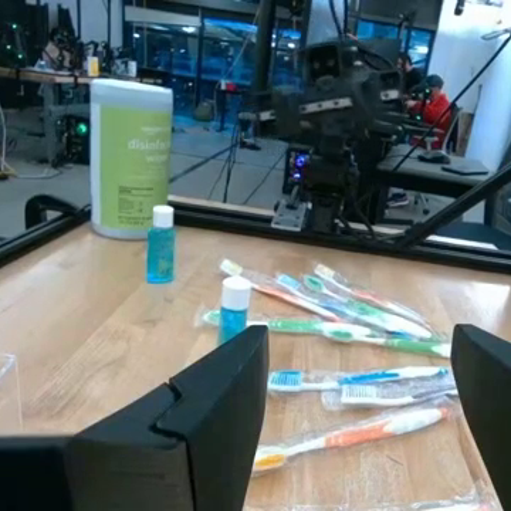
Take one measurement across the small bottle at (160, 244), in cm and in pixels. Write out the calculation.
True size ≈ 9.2 cm
Edge pixels: (159, 283), (162, 206)
Size in pixels = √((162 − 159)² + (283 − 206)²) = 77 px
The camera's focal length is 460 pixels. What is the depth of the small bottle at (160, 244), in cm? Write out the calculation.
Distance from the camera = focal length × true size ÷ size in pixels = 460 × 9.2 ÷ 77 = 55.0 cm
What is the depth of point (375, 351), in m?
0.471
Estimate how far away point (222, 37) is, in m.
4.678
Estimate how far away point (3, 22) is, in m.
3.835
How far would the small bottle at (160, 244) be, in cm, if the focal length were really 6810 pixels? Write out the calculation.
Distance from the camera = focal length × true size ÷ size in pixels = 6810 × 9.2 ÷ 77 = 813.7 cm
